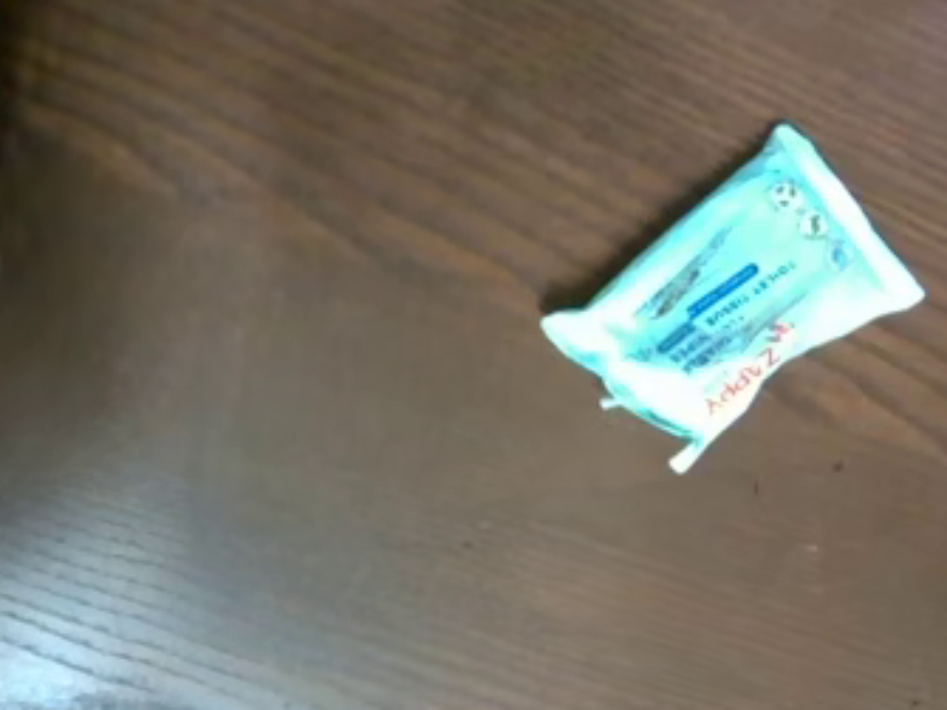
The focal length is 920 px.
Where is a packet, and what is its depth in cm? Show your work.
Location: (770, 272)
Edge pixels: (614, 407), (858, 205)
Apparent size = √((858 - 614)² + (407 - 205)²) = 317 px
Real size ≈ 12.0 cm
Distance = focal length × real size / apparent size = 920 × 12.0 / 317 = 34.8 cm
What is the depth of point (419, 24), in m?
0.339
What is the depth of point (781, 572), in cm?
39.3
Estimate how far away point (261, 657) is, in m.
0.356
